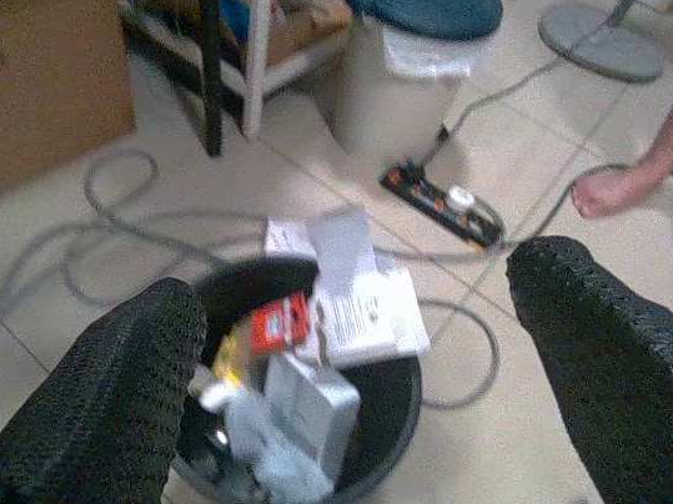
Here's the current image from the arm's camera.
distance from the surface at <162, 26> to the surface at <671, 167> - 40 inches
deeper of the surface at <597, 356> and the surface at <518, 201> - the surface at <518, 201>
red packet (x, y) - <279, 323>
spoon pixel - not in frame
